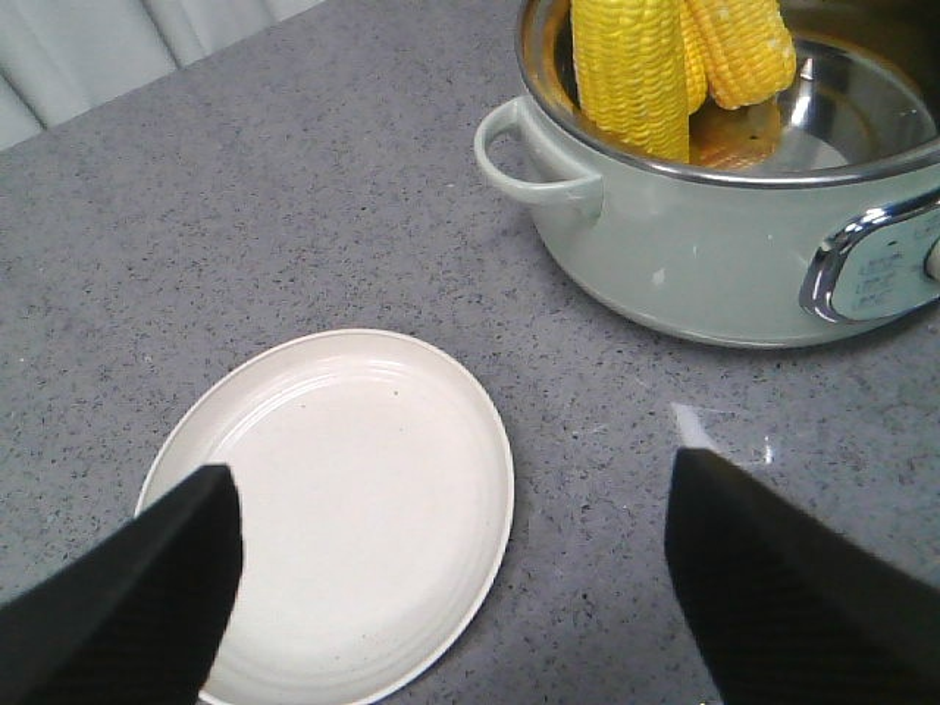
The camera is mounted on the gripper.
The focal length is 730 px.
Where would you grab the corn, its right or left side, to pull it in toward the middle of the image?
left
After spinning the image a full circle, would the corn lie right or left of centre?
right
